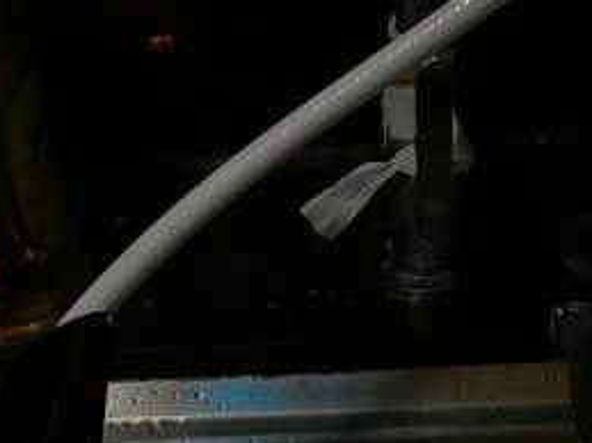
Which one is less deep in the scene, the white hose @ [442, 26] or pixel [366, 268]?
white hose @ [442, 26]
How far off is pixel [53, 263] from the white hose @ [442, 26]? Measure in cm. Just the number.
22.0
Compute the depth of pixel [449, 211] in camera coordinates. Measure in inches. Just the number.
14.2
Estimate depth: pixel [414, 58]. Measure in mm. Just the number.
291
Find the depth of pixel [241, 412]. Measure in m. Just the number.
0.395
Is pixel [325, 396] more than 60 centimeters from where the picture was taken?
no
